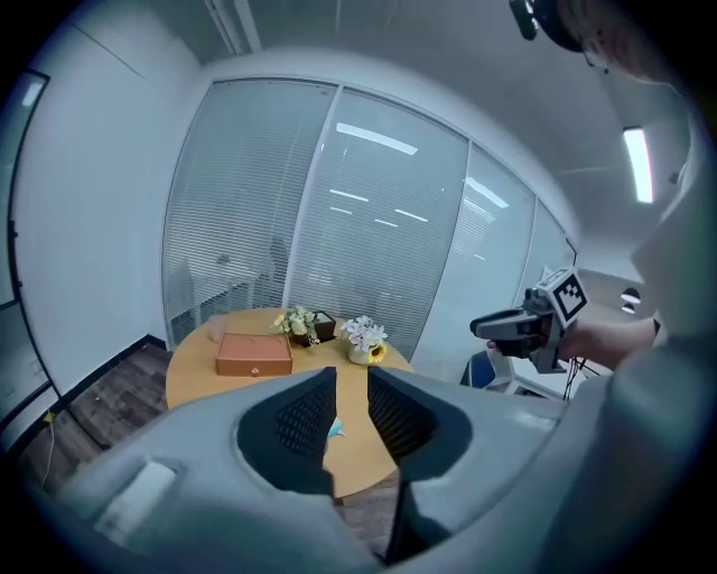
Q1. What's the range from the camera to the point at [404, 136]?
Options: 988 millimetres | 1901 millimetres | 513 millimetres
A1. 988 millimetres

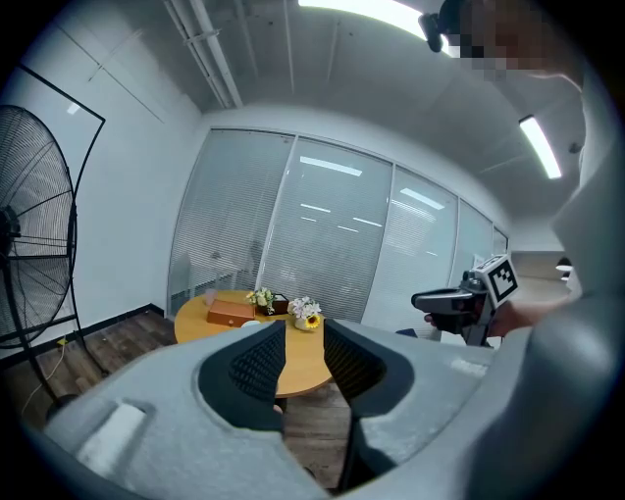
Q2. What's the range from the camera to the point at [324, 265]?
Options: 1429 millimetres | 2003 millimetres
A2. 1429 millimetres

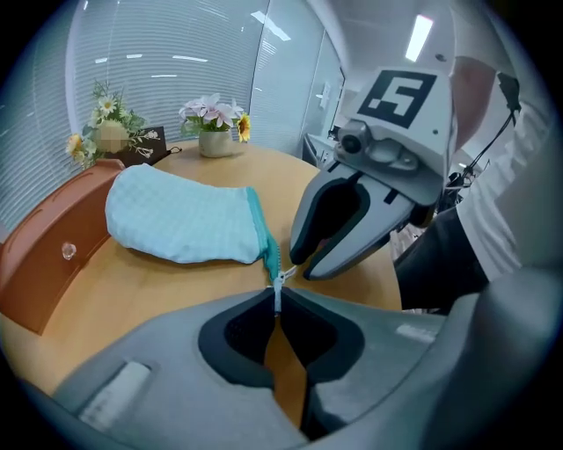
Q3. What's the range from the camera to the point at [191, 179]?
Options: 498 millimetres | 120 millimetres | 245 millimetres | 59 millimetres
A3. 245 millimetres

